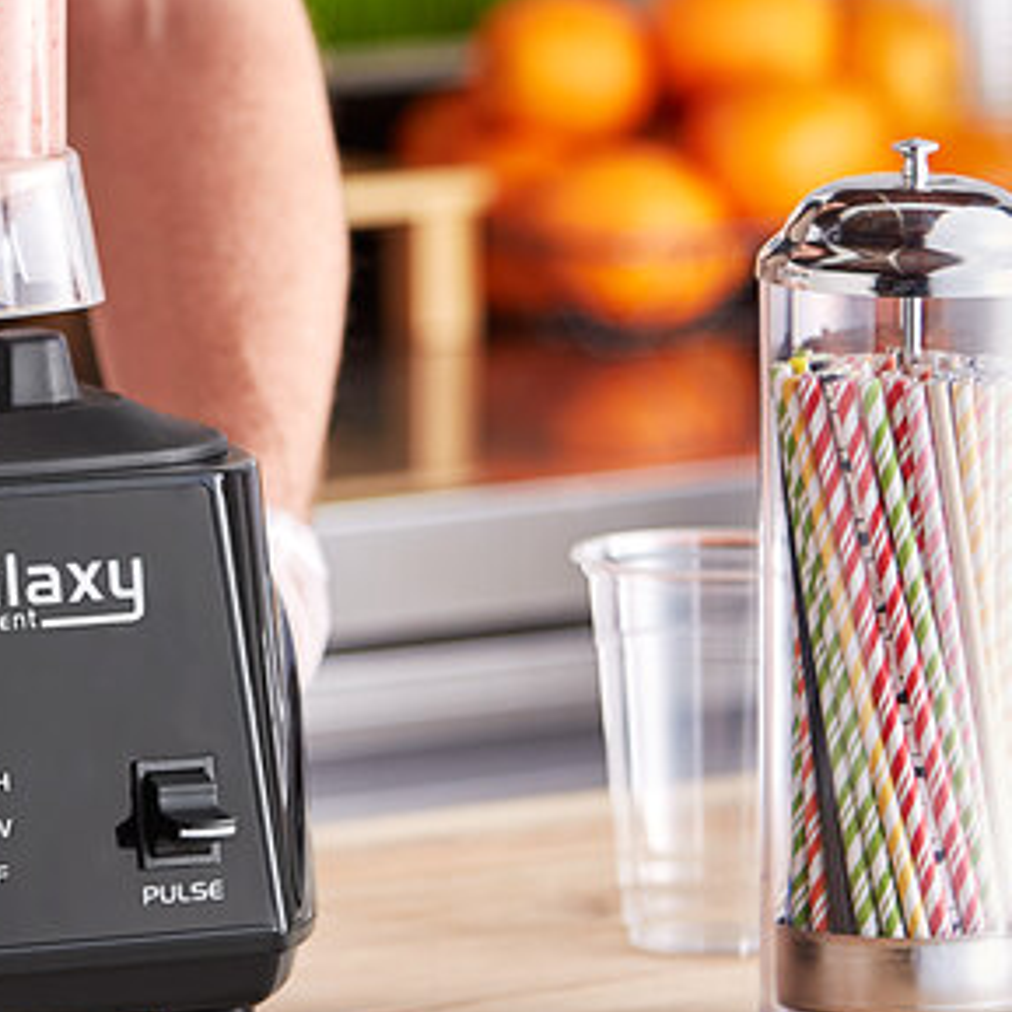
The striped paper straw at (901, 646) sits 6.0 ft from the camera.
